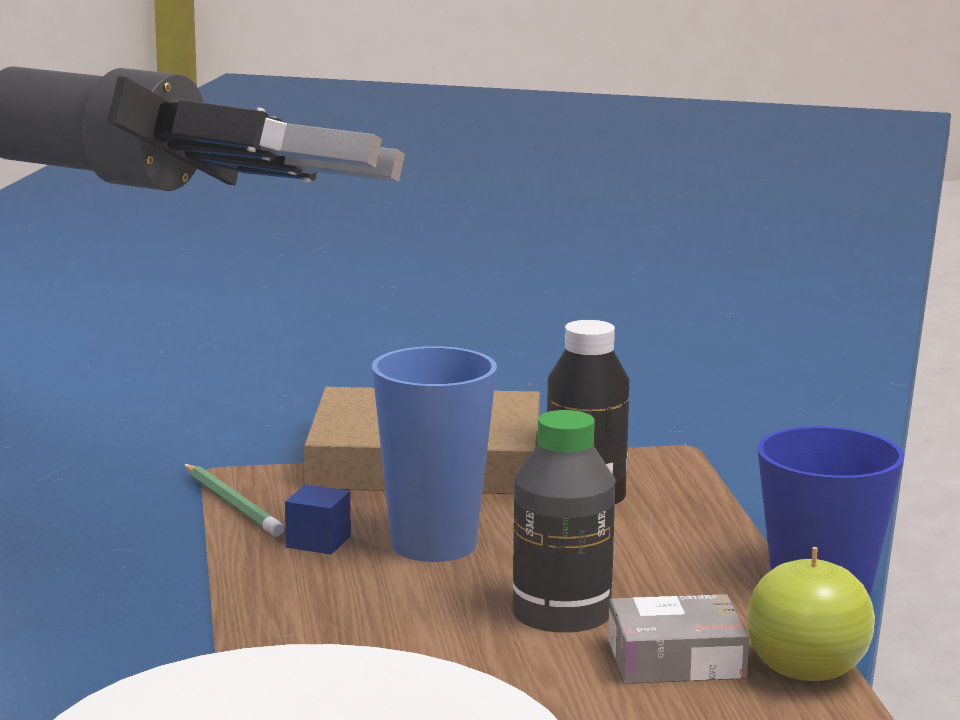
**Distance of the cup @ x=434, y=447 from the lens in meters? Round it. Leave out the unit.**
1.2

**Estimate how far from the lens the bottle @ x=563, y=528 is. Measure in meters. Round it. Leave out the unit.**
1.1

**What's the z-distance of the spot at x=121, y=493 from the camera in meters? Round it. Leave out the unit.**
1.3

**The spot at x=943, y=403 — depth in meters? Round it. Leave out the unit.**
3.6

**Roughly how much farther back than the pencil @ x=236, y=500 is the spot at x=902, y=515 in meters? Round it. Leave out the unit.**
1.9

**Depth estimate for the spot at x=465, y=371, please. Measure in meters. Round it. Leave out the unit.**
1.2

**is the spot at x=865, y=216 nearer to camera compared to the spot at x=532, y=509**
No

**Could you estimate how far the spot at x=85, y=224 is from the camera in meters? Round it. Leave out the unit.**
1.9

